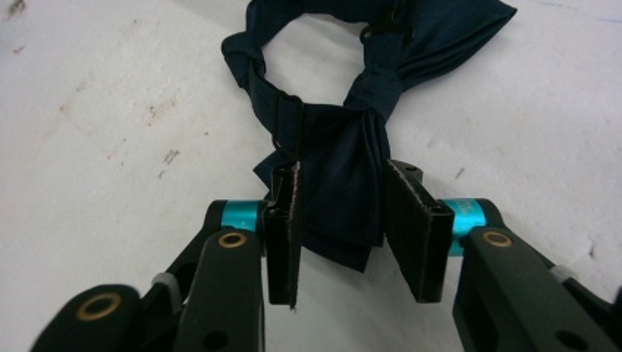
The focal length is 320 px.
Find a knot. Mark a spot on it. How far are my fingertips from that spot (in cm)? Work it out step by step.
Where the fingertips would meet: at (335, 194), depth ~ 11.2 cm
Knot: at (374, 93), depth ~ 10.0 cm
Ahead = object depth - fingertip depth = 10.0 - 11.2 = -1.2 cm
Right of the fingertips ~ 1.1 cm
Down from the fingertips ~ -3.2 cm
Straight-line distance = sqrt(ahead**2 + right**2 + down**2) = sqrt((-1.2)**2 + 1.1**2 + (-3.2)**2) = 3.6 cm
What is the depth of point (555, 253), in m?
0.095
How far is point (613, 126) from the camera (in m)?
0.102
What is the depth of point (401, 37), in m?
0.104
